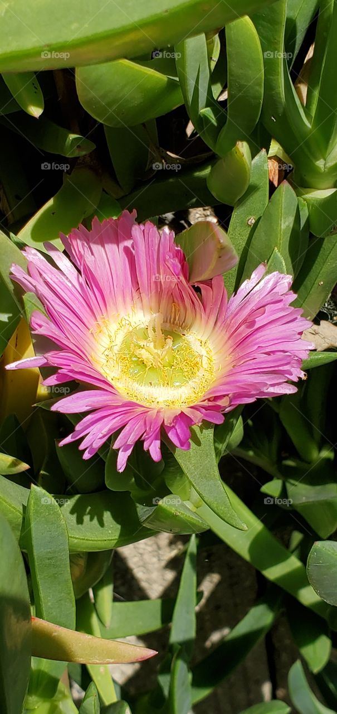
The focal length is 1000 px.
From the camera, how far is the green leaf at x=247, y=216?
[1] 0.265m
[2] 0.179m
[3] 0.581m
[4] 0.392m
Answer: [1]
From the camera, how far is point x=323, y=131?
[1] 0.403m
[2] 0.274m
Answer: [2]
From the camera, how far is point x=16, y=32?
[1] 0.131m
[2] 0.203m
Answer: [2]
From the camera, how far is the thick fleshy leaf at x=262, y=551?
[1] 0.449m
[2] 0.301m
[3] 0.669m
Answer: [2]
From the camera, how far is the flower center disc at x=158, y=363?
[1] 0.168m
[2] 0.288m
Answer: [2]
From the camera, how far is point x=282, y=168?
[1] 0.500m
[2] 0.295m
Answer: [2]
